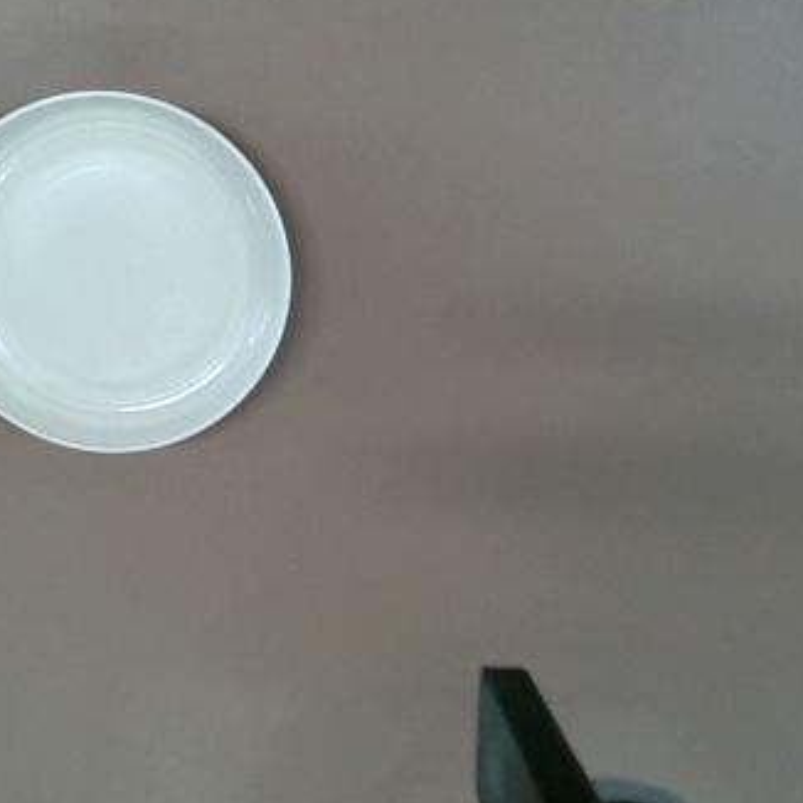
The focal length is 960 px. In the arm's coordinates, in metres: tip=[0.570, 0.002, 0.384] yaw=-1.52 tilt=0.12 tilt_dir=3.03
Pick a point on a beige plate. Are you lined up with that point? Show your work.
Beige plate: at (107, 267)
Spot straight below the gripper: (255, 292)
Offset right in the image ≈ -0.083 m
Offset up in the image ≈ 0.015 m
Image right, in the arm's axes = (cos(yaw), sin(yaw)) = (cos(-1.52), sin(-1.52)) = (0.051, -0.999)
Image up, in the arm's axes = (-sin(yaw), cos(yaw)) = (0.999, 0.051)
Move = offset right · image right + offset up · image up = -0.083 · (0.051, -0.999) + 0.015 · (0.999, 0.051) = (0.011, 0.084) m
New position = tip + move = (0.570, 0.002) + (0.011, 0.084) = (0.581, 0.086) m
Length of the move = √(0.011² + 0.084²) = 0.085 m
Lined up (within 0.02 m)? 0.085 ≥ 0.02, so no
